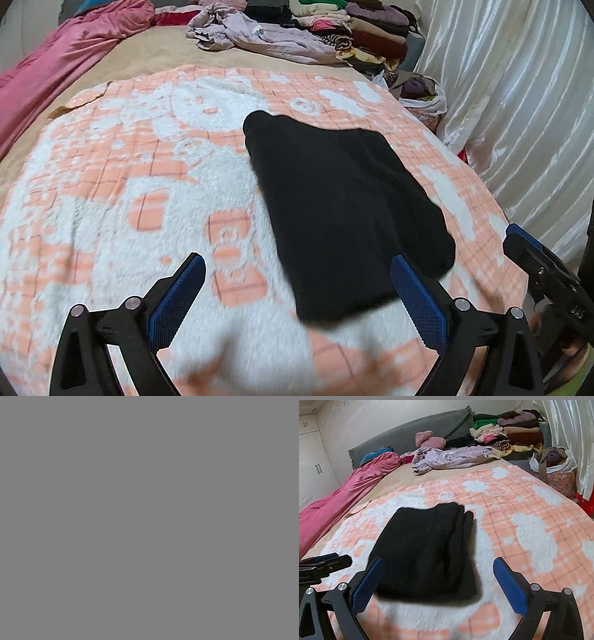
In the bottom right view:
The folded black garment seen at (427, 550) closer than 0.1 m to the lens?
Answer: no
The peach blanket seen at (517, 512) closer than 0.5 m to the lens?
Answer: yes
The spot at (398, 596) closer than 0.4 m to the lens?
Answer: yes
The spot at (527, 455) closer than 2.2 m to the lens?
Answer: yes
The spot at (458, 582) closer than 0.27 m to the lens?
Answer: yes
